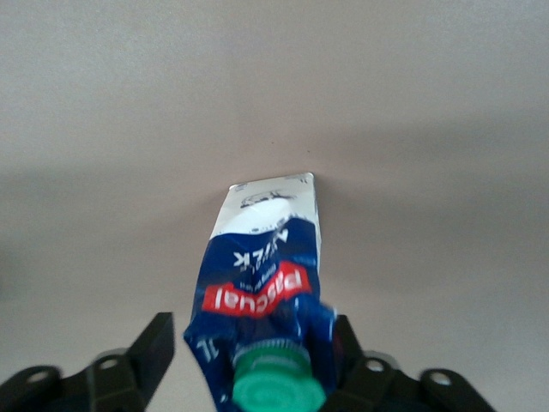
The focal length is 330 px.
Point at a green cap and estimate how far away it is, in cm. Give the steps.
Position in the image: (279, 387)
Endpoints: (234, 375), (312, 375)
Span in the image = 312 - 234 = 78 px
Real span ≈ 2.9 cm
Depth = focal length × real span / span in the image = 330 × 2.9 / 78 = 12.3 cm
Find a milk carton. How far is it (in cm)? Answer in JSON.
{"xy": [266, 282], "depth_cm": 14.8}
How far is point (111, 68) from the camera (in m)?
0.266
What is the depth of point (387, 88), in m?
0.266
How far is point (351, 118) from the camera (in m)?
0.275
